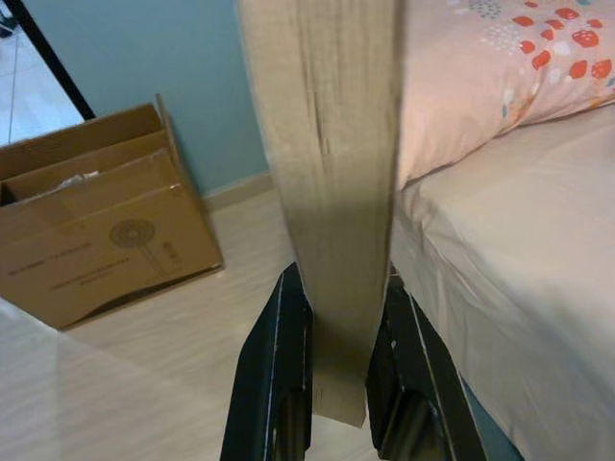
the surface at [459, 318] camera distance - 54.2 centimeters
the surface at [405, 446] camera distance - 6.8 centimeters
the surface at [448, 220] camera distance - 52.9 centimeters
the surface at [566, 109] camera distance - 58.7 centimeters
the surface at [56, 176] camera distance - 83.6 centimeters
